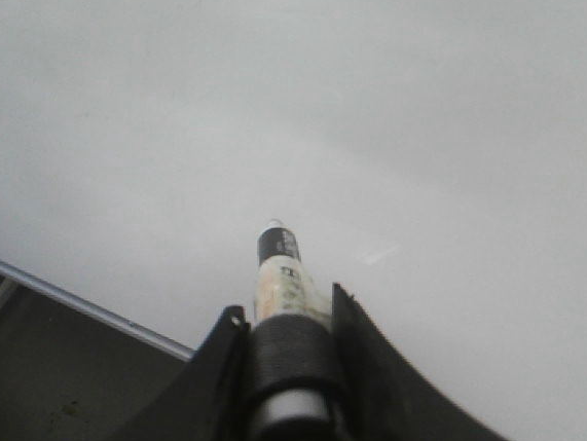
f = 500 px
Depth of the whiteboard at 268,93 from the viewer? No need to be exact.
The picture puts the whiteboard at 268,93 at a depth of 333 mm.
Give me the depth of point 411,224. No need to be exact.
The camera is separated from point 411,224 by 332 mm.
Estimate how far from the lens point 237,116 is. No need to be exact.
As far as I can tell, point 237,116 is 349 mm from the camera.
